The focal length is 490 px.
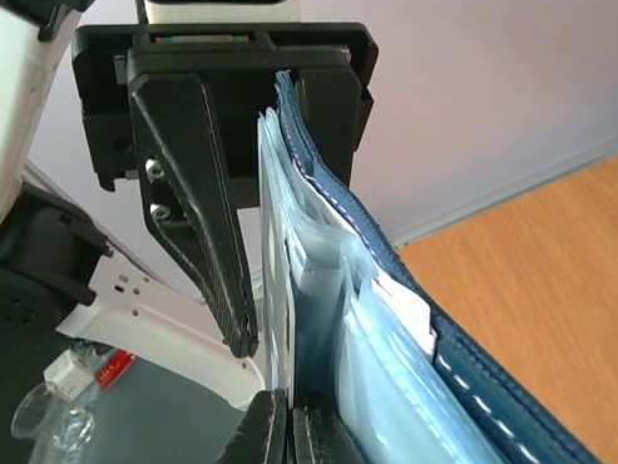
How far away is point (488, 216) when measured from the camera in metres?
0.668

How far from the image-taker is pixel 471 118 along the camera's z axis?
2.175 feet

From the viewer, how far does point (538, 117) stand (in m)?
0.669

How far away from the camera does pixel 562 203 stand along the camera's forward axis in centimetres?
62.4

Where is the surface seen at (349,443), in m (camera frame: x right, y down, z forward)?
(0.006, 0.030, 0.069)

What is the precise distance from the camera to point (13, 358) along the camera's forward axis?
2920 millimetres

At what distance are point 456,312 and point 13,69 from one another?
0.514 m

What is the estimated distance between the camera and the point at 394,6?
0.564 metres

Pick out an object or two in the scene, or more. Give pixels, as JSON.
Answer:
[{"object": "stitched navy cover", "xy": [492, 403]}]

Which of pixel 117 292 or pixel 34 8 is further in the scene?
pixel 117 292

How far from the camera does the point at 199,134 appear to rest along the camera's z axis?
0.137 m

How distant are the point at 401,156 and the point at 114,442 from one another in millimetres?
601

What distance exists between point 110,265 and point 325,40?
0.922ft

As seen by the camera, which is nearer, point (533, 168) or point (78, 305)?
point (78, 305)

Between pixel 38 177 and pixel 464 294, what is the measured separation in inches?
22.82

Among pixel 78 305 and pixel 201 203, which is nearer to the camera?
pixel 201 203

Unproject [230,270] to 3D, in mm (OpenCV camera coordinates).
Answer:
(-21, 10, 128)

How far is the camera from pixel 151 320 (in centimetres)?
38.6
